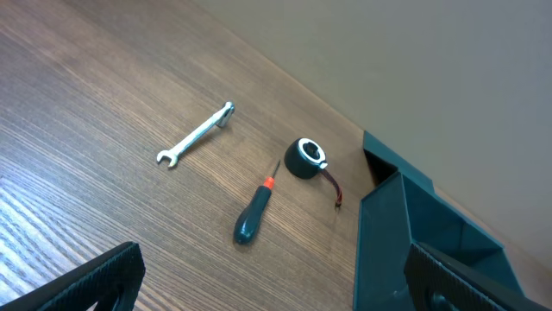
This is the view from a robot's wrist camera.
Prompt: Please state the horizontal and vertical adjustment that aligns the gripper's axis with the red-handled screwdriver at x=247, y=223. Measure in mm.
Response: 27 millimeters to the left; 105 millimeters down

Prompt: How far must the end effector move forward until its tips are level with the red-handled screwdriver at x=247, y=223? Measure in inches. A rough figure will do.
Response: 6 inches

